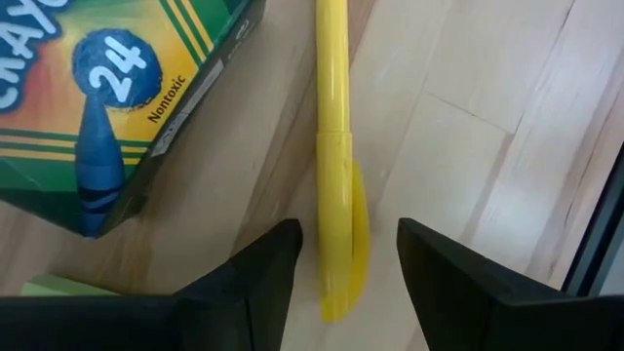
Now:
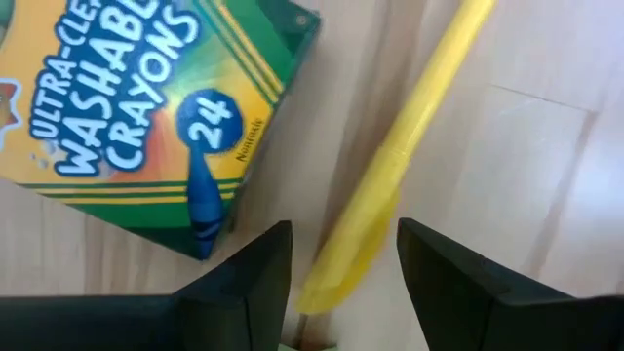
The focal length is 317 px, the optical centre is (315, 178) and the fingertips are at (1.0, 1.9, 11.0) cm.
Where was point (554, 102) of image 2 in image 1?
[480, 119]
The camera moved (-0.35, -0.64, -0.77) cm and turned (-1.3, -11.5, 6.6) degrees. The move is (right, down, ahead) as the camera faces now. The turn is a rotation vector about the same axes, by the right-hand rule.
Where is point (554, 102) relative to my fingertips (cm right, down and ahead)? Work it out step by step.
Same point in image 1: (480, 119)
Lens distortion: small
With the camera's turn undone = (480, 119) rotated by (1.3, 11.5, -6.6) degrees = (563, 77)
Disparity in y = 77 − 102 = -25 px
Pixels from centre = 77 − 178 = -101 px
Depth = (focal length × move down − pixels from centre × move ahead) / disparity = (317 × (-0.64) − (-101) × (-0.77)) / (-25) = (-202.88 − 77.77) / (-25) = -280.65 / (-25) = 11.2 cm
Right of the camera ≈ 8.6 cm
Down from the camera ≈ -2.7 cm
Offset = (right, down, depth) − fingertips = (8.6, -2.7, 11.2) − (1.0, 1.9, 11.0) = (7.6, -4.6, 0.2) cm
If I closed now, would that point be between the fingertips? no
